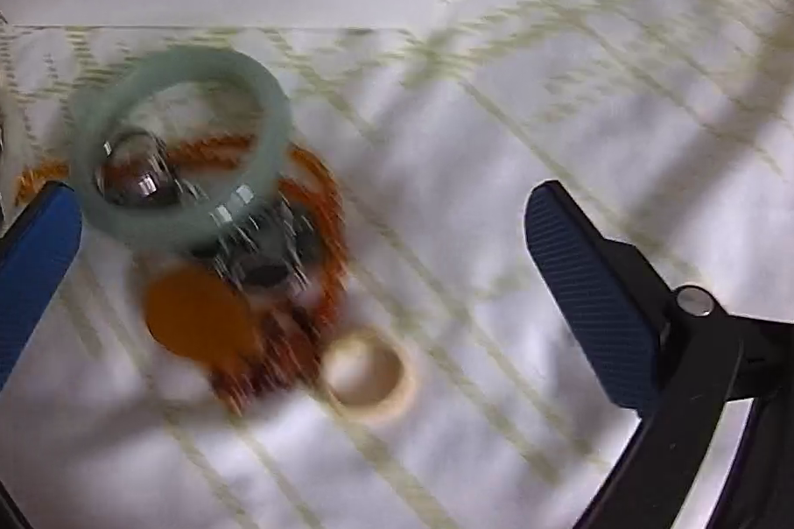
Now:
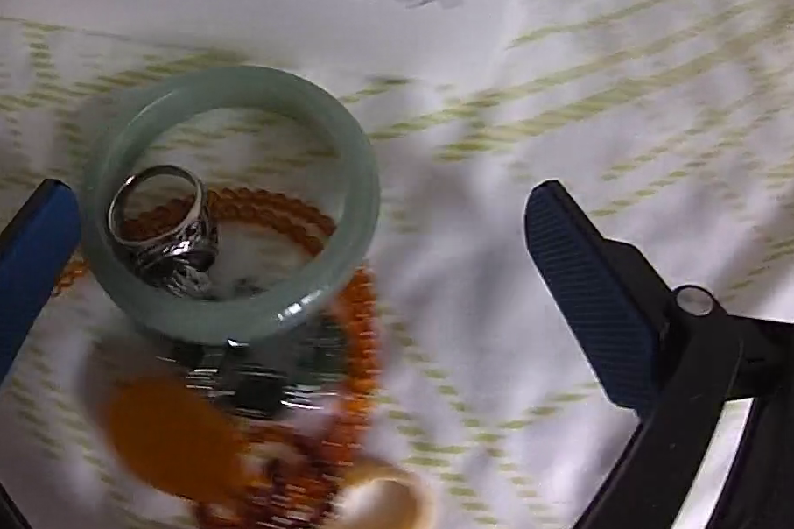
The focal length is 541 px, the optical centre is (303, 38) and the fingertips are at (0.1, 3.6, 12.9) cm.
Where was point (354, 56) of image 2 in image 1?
[324, 15]
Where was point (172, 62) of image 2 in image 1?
[185, 39]
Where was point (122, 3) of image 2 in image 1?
out of view
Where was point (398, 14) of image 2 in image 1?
out of view
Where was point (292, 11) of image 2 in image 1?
out of view
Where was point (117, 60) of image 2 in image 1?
[144, 44]
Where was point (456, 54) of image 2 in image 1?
[404, 2]
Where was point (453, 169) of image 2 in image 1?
[411, 93]
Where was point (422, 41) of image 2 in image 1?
out of view
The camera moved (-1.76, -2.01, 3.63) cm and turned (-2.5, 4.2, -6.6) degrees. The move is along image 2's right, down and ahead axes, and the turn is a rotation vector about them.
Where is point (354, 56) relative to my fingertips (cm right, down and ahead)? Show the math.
Same point in image 1: (324, 15)
Lens distortion: small
With the camera's turn undone = (324, 15) rotated by (2.5, -4.2, 6.6) degrees = (288, -8)
Parallax in x = 288 - 354 = -66 px
Pixels from centre = 288 - 303 = -15 px
Depth = (focal length * move right - pixels from centre * move ahead) / parallax = (541 * (-1.76) - (-15) * 3.63) / (-66) = (-952.16 - (-54.45)) / (-66) = -897.71 / (-66) = 13.6 cm
Right of the camera = (x - centre x) * depth / focal length = (354 - 303) * 13.6 / 541 = 1.3 cm
Down from the camera = (y - centre y) * depth / focal length = (56 - 38) * 13.6 / 541 = 0.5 cm
Offset = (right, down, depth) - fingertips = (1.3, 0.5, 13.6) - (0.1, 3.6, 12.9) = (1.2, -3.1, 0.7) cm
Between the fingers? no
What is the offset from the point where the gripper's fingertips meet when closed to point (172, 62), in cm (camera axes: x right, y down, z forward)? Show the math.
Same point in image 1: (185, 39)
Lens distortion: small
With the camera's turn undone = (185, 39) rotated by (2.5, -4.2, 6.6) degrees = (145, -1)
Parallax in y = -1 - 62 = -63 px
Pixels from centre = -1 - 38 = -39 px
Depth = (focal length * move down - pixels from centre * move ahead) / parallax = (541 * (-2.01) - (-39) * 3.63) / (-63) = (-1087.41 - (-141.57)) / (-63) = -945.84 / (-63) = 15.0 cm
Right of the camera = (x - centre x) * depth / focal length = (172 - 303) * 15.0 / 541 = -3.6 cm
Down from the camera = (y - centre y) * depth / focal length = (62 - 38) * 15.0 / 541 = 0.7 cm
Offset = (right, down, depth) - fingertips = (-3.6, 0.7, 15.0) - (0.1, 3.6, 12.9) = (-3.7, -2.9, 2.1) cm
Between the fingers? no
